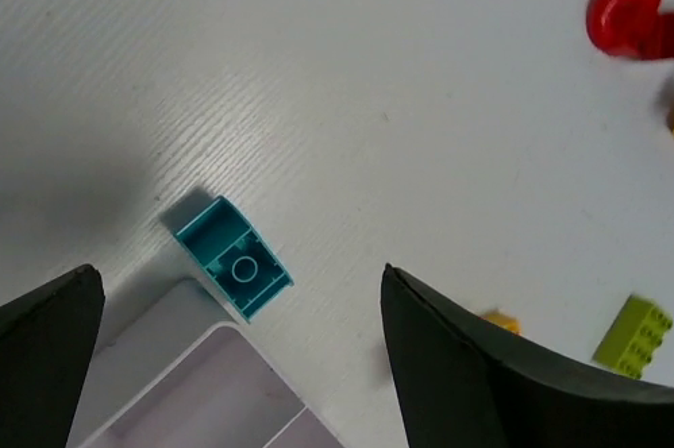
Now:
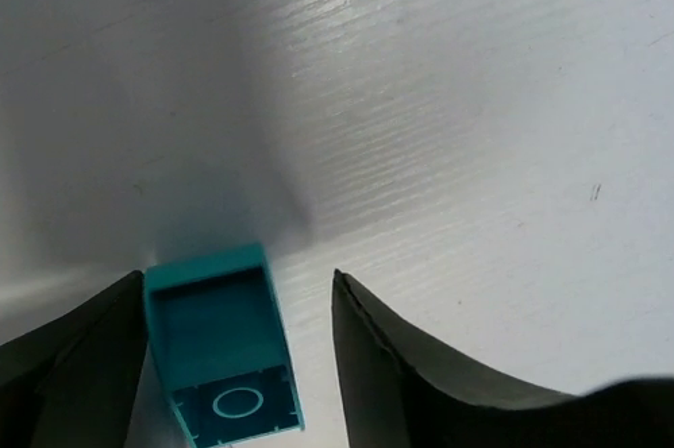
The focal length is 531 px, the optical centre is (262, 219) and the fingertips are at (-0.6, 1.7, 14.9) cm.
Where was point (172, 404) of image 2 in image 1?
[209, 276]
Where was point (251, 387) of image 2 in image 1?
[249, 256]
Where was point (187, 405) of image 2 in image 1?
[219, 276]
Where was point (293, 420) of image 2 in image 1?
[285, 280]
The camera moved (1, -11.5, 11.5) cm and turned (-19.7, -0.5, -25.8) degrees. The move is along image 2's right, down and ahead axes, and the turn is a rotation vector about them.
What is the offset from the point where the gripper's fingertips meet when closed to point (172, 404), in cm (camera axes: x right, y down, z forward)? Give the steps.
In image 1: (209, 276)
Lens distortion: small
Corrected for the turn = (209, 276) rotated by (19.7, 0.5, 25.8) degrees = (234, 68)
Parallax in y = 68 − 404 = -336 px
Pixels from centre = 68 − 219 = -151 px
Depth = (focal length × move down − pixels from centre × move ahead) ÷ parallax = (531 × (-11.5) − (-151) × 11.5) ÷ (-336) = (-6106.5 − (-1736.5)) ÷ (-336) = -4370 ÷ (-336) = 13.0 cm
Right of the camera = (x − centre x) × depth ÷ focal length = (172 − 262) × 13.0 ÷ 531 = -2.2 cm
Down from the camera = (y − centre y) × depth ÷ focal length = (404 − 219) × 13.0 ÷ 531 = 4.5 cm
From the fingertips = (right, down, depth) − fingertips = (-2.2, 4.5, 13.0) − (-0.6, 1.7, 14.9) = (-1.6, 2.8, -1.9) cm
If I closed now, would that point be between the fingertips? maybe
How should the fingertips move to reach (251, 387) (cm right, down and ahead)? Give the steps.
In image 1: (249, 256)
Lens distortion: small
Corrected for the turn = (249, 256) rotated by (19.7, 0.5, 25.8) degrees = (280, 67)
Parallax in y = 67 − 387 = -320 px
Pixels from centre = 67 − 219 = -152 px
Depth = (focal length × move down − pixels from centre × move ahead) ÷ parallax = (531 × (-11.5) − (-152) × 11.5) ÷ (-320) = (-6106.5 − (-1748)) ÷ (-320) = -4358.5 ÷ (-320) = 13.6 cm
Right of the camera = (x − centre x) × depth ÷ focal length = (251 − 262) × 13.6 ÷ 531 = -0.3 cm
Down from the camera = (y − centre y) × depth ÷ focal length = (387 − 219) × 13.6 ÷ 531 = 4.3 cm
From the fingertips = (right, down, depth) − fingertips = (-0.3, 4.3, 13.6) − (-0.6, 1.7, 14.9) = (0.3, 2.6, -1.3) cm
If I closed now, would that point be between the fingertips? maybe
